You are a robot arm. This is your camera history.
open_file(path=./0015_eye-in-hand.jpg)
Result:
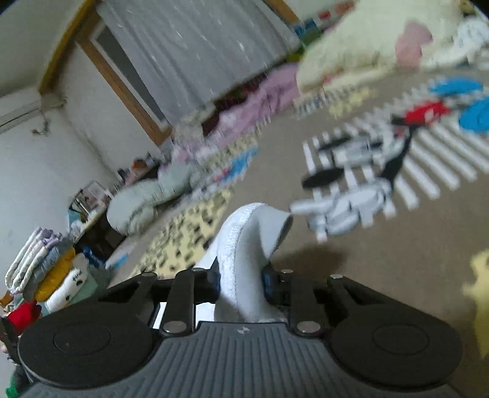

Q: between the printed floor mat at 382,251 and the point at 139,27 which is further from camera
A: point at 139,27
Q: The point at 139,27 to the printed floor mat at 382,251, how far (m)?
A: 1.972
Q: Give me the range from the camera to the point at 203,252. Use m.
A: 0.339
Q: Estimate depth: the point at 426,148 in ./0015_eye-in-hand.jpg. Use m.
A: 0.182
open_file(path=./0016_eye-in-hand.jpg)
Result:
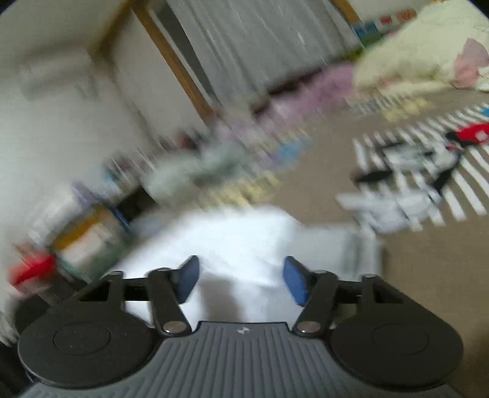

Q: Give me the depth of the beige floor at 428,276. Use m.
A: 0.110
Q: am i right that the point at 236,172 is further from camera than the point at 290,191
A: Yes
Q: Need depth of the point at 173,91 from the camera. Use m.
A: 1.838
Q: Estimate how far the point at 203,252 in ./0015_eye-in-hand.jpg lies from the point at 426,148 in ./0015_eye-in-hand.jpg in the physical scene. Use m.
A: 0.331
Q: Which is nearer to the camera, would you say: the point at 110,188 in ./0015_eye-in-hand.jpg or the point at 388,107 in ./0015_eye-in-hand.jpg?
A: point at 388,107 in ./0015_eye-in-hand.jpg
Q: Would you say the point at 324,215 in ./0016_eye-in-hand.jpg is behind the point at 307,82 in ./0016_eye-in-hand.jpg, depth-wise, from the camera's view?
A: No
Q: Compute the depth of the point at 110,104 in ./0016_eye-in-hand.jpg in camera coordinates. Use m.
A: 1.913
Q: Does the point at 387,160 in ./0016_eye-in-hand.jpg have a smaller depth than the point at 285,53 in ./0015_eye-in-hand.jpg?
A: Yes
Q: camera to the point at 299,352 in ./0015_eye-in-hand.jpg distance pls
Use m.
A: 0.046
